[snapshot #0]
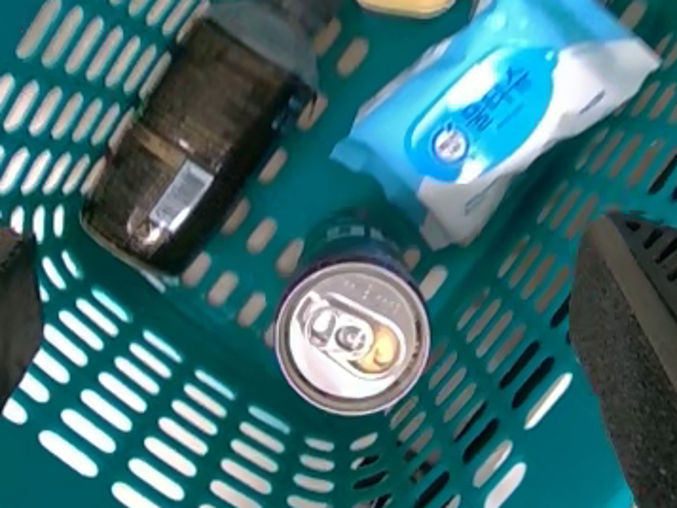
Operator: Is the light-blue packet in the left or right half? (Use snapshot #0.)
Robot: Right
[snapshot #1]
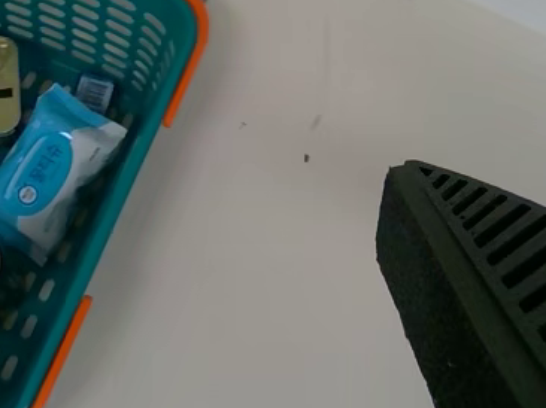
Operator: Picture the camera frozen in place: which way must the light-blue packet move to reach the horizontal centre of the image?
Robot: Right
